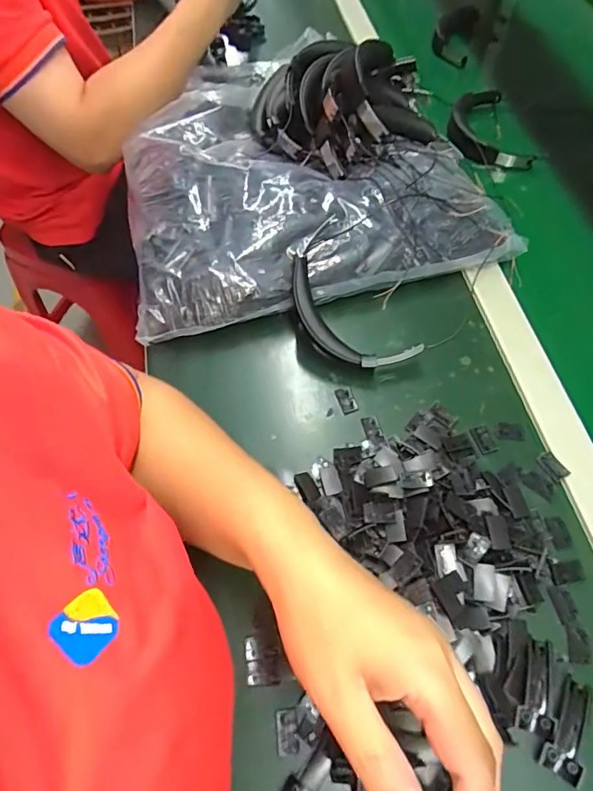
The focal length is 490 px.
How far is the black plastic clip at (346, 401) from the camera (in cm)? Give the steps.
Endpoints: (340, 388), (352, 413)
True size ≈ 2.6 cm
Size in the image = √((352 − 340)² + (413 − 388)²) = 28 px
Distance = focal length × true size ÷ size in the image = 490 × 2.6 ÷ 28 = 45.5 cm
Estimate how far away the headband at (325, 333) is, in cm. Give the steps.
Endpoints: (315, 230), (407, 360)
True size ≈ 15.0 cm
Size in the image = √((407 − 315)² + (360 − 230)²) = 159 px
Distance = focal length × true size ÷ size in the image = 490 × 15.0 ÷ 159 = 46.2 cm
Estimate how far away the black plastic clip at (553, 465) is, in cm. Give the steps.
Endpoints: (540, 454), (564, 479)
True size ≈ 3.0 cm
Size in the image = √((564 − 540)² + (479 − 454)²) = 35 px
Distance = focal length × true size ÷ size in the image = 490 × 3.0 ÷ 35 = 42.0 cm
